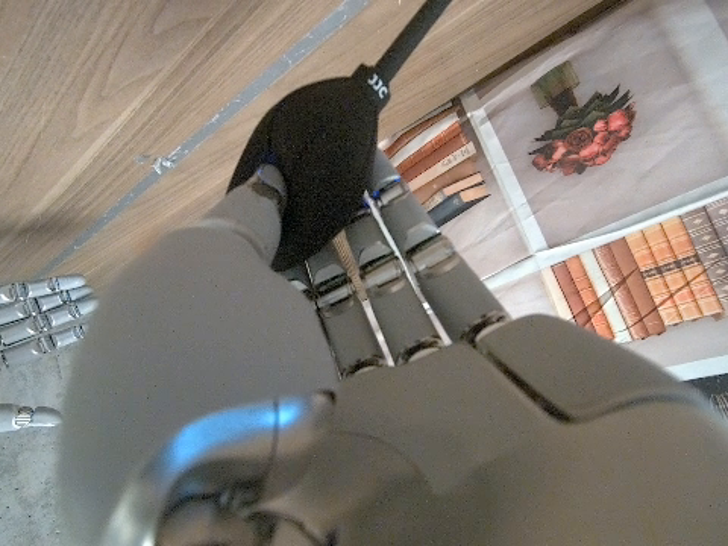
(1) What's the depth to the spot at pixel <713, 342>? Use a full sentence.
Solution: The estimated depth of the spot at pixel <713, 342> from the camera is 39.0 cm.
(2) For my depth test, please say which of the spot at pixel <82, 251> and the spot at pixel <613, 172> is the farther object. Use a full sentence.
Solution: Between the spot at pixel <82, 251> and the spot at pixel <613, 172>, the object deeper in the scene is the spot at pixel <82, 251>.
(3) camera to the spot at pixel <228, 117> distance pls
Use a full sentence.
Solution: The z-distance from the camera to the spot at pixel <228, 117> is 32.6 cm.
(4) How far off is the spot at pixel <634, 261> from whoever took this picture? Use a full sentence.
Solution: The depth of the spot at pixel <634, 261> is 40.8 cm.
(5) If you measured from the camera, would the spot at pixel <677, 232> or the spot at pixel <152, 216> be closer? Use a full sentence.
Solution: Looking at the spot at pixel <677, 232> and the spot at pixel <152, 216>, what sits nearer the lens is the spot at pixel <677, 232>.
